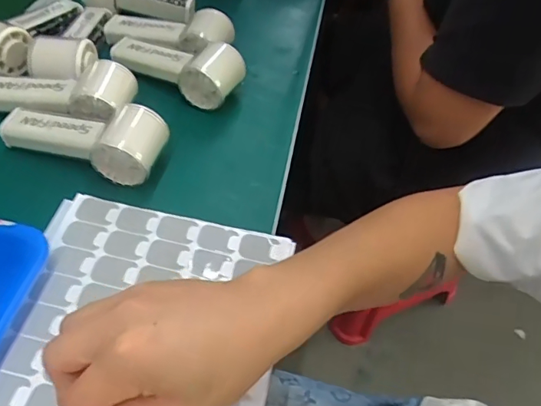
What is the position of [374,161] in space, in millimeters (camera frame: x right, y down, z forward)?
(157, -64, 727)

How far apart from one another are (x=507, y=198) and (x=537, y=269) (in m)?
0.05

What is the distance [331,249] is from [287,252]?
91mm

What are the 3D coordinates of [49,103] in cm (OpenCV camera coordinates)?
(-22.4, -10.0, 46.4)

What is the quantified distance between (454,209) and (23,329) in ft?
1.10

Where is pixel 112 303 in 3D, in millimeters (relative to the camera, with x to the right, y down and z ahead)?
(-83, 53, 248)

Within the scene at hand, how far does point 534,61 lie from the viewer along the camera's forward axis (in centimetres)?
53.1

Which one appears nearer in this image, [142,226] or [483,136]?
[142,226]

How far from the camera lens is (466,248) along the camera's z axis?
35.2cm

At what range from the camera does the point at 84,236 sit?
398 mm

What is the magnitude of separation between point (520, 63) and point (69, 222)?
1.666 feet

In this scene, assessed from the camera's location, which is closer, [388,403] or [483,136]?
[388,403]

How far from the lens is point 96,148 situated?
40.8 cm

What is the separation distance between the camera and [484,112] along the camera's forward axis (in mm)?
551

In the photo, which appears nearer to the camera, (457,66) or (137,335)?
(137,335)

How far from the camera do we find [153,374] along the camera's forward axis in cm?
22.3

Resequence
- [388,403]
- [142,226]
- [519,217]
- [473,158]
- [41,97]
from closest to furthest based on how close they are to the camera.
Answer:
[519,217]
[142,226]
[41,97]
[388,403]
[473,158]

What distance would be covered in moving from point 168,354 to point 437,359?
3.326 ft

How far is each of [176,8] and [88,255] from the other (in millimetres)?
365

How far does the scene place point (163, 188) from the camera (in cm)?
46.8

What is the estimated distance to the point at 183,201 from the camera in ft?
1.53

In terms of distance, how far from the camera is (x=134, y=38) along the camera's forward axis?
1.835 feet

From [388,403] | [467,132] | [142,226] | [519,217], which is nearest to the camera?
[519,217]
